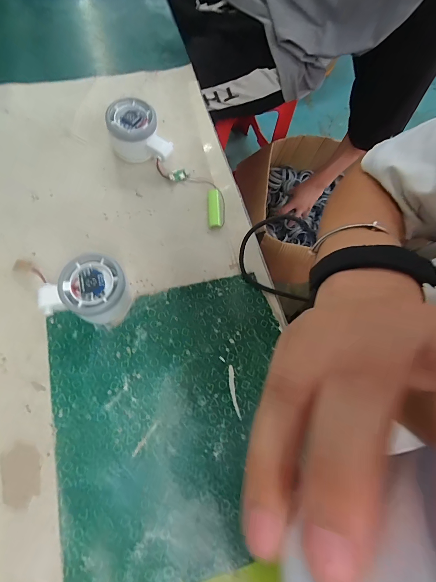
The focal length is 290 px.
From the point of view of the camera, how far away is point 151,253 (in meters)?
0.332

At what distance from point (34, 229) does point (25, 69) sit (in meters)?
0.331

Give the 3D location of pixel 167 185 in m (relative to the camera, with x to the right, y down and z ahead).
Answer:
(-0.065, -0.136, 0.360)

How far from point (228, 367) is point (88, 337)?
0.481ft

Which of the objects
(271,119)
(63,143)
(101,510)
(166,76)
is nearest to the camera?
(101,510)

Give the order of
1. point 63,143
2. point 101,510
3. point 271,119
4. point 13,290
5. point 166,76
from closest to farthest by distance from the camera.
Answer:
point 101,510, point 13,290, point 63,143, point 166,76, point 271,119

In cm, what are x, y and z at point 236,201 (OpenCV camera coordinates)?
(2.3, -11.5, 36.5)

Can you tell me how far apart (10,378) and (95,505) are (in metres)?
0.137

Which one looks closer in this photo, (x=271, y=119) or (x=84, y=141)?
(x=84, y=141)

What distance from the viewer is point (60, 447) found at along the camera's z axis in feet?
0.887

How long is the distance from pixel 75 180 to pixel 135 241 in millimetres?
115

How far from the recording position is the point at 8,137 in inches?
13.55

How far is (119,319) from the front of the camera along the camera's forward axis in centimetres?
30.4

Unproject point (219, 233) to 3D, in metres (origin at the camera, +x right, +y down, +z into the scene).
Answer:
(0.001, -0.072, 0.351)

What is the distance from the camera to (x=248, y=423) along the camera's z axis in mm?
304

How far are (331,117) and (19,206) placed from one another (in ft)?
5.285

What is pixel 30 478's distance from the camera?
0.259m

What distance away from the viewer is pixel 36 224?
31.8 centimetres

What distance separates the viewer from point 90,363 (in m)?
0.292

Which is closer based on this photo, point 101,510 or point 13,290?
point 101,510

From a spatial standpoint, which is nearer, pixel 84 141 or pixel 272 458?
pixel 272 458

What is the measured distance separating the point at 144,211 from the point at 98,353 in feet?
0.554

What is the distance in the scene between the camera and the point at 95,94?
38.1 cm
